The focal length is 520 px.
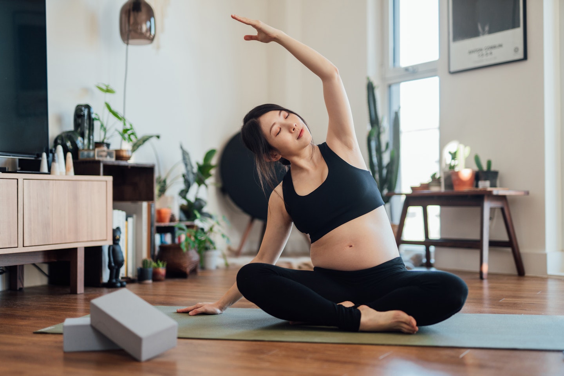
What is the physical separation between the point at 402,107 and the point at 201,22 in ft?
5.71

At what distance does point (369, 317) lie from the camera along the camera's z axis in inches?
56.4

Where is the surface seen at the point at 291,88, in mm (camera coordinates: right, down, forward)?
(89, -886, 4652)

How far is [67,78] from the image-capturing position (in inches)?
120

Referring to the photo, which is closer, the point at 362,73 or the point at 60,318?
the point at 60,318

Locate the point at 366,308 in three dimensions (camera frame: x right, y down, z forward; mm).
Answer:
(235, 336, 1455)

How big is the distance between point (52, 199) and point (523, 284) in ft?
7.69

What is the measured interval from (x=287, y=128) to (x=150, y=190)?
5.73ft

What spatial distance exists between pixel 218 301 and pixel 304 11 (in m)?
3.56

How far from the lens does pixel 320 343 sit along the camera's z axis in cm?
135

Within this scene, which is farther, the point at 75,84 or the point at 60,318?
the point at 75,84

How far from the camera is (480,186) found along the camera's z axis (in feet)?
10.1

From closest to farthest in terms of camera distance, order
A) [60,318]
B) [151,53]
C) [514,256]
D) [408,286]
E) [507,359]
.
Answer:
[507,359] < [408,286] < [60,318] < [514,256] < [151,53]

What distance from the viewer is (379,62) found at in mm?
4332

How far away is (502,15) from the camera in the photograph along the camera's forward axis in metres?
3.24

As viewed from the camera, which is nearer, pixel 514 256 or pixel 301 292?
pixel 301 292

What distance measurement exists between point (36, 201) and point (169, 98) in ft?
5.47

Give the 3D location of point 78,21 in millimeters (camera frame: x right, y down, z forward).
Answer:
(-1213, -995, 3125)

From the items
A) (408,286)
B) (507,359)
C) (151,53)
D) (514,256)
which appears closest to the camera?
(507,359)

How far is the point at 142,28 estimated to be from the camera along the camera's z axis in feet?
10.6

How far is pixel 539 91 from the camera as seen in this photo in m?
3.09

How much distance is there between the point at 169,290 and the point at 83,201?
0.61 m

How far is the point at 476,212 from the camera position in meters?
3.33
